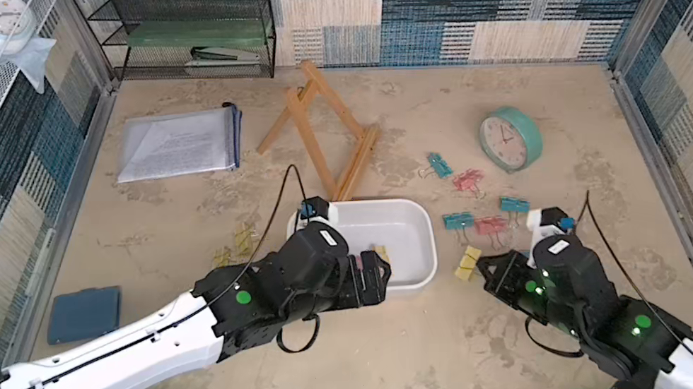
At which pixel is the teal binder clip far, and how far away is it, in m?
(440, 166), 1.044 m
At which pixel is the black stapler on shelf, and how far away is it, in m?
(201, 56), 1.127 m
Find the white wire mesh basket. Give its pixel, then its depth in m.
(0, 19), 0.768 m
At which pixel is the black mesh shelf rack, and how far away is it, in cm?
(146, 28), 111.6 cm
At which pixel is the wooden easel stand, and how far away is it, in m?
(297, 99), 0.874 m
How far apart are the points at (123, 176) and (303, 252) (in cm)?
61.4
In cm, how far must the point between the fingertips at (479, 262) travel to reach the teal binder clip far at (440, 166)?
26.6
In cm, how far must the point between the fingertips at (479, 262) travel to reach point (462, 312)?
12.6
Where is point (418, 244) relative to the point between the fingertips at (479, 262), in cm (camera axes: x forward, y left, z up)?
13.5, 7.3, -0.4
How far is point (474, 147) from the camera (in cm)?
108.5
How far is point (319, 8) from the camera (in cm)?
113.7
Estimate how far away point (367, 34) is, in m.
1.195
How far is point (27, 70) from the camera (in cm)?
77.5
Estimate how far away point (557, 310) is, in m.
0.642
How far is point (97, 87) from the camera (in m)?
1.237
